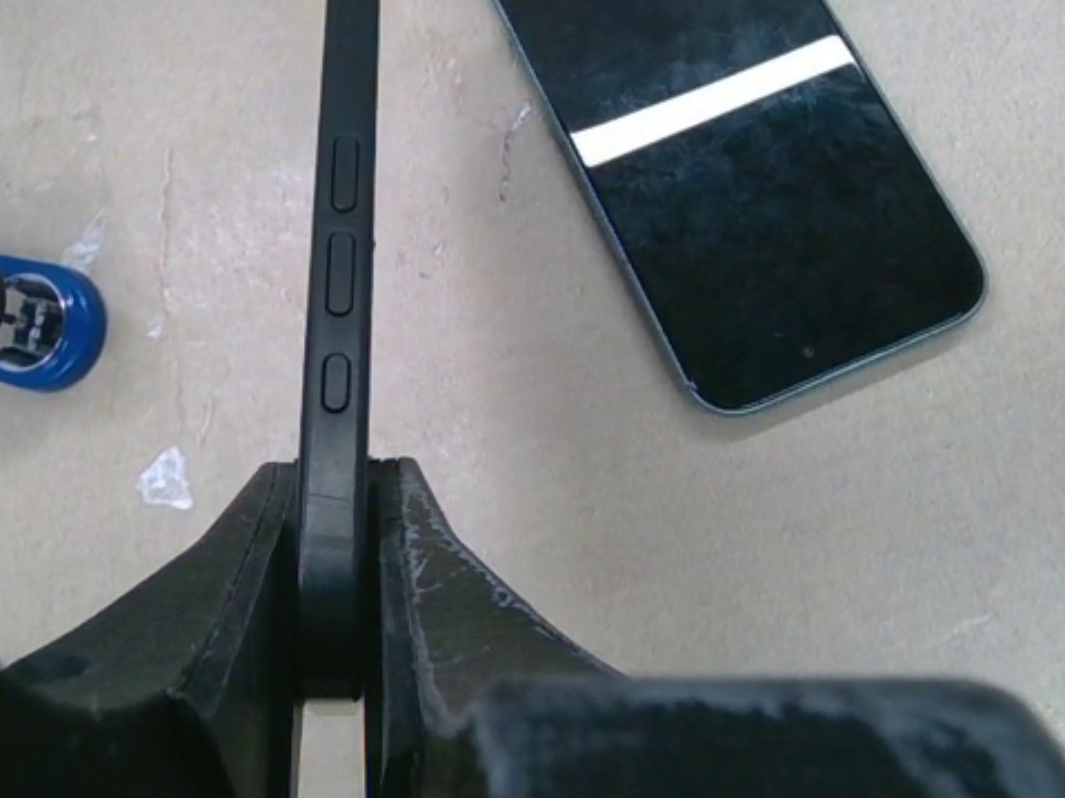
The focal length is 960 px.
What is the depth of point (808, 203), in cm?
22.1
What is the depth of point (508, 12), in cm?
24.9
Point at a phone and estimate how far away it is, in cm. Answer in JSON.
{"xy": [794, 254], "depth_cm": 22.0}
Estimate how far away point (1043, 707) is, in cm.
20.3
